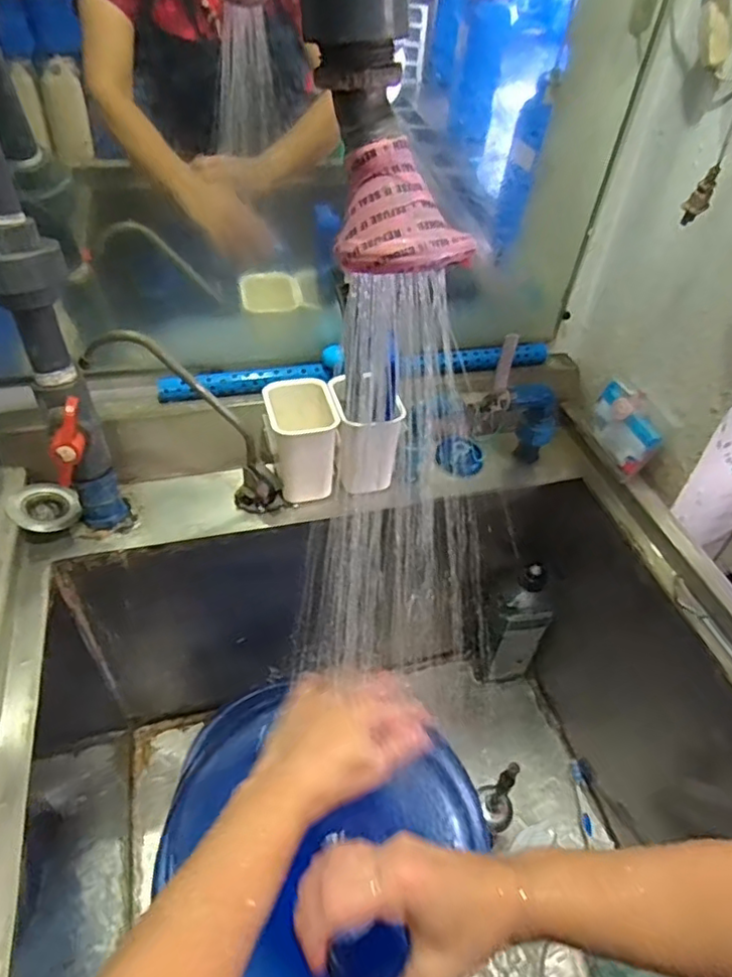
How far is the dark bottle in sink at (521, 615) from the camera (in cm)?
89.9
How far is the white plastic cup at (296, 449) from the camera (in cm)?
69.0
